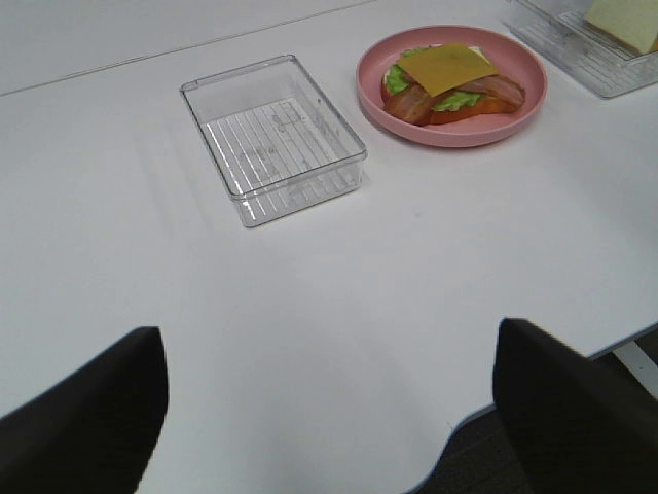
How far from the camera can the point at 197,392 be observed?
36.7 cm

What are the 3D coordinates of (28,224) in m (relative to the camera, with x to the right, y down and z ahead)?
(-0.281, 0.000, 0.481)

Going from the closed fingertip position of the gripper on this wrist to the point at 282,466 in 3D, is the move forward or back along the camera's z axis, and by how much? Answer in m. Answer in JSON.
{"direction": "forward", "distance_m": 0.211}

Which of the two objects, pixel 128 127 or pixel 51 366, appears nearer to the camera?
pixel 51 366

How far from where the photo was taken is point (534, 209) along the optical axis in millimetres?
470

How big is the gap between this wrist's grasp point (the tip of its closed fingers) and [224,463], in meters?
0.257

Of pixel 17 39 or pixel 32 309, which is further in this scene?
pixel 17 39

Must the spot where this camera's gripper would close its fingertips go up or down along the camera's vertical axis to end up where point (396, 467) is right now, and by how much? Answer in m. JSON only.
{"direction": "down", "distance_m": 0.125}

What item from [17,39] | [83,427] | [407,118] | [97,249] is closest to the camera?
[83,427]

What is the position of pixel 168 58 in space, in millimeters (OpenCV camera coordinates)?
(-208, -218, 669)

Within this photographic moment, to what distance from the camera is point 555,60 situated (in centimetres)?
62.3

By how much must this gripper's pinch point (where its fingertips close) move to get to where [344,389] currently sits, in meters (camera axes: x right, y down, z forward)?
(0.013, 0.086, 0.243)

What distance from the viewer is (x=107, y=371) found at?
94 mm

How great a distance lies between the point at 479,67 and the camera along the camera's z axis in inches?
21.97

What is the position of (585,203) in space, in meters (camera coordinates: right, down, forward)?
(0.239, -0.020, 0.473)

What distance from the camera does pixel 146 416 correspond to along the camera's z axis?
4.23 inches

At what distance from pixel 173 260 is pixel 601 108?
0.482 m

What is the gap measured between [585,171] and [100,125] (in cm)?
52.0

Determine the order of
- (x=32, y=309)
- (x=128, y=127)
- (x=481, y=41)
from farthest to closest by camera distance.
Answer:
(x=481, y=41) → (x=128, y=127) → (x=32, y=309)

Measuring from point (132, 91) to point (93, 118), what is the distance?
0.062 meters

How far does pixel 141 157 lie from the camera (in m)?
0.540

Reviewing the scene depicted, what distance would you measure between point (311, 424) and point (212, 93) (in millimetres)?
367

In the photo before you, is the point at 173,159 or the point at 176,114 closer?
the point at 173,159

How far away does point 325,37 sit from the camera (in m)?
0.690

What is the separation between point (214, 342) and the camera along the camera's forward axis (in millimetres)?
393

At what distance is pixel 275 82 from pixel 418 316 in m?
0.324

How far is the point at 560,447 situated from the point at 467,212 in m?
0.393
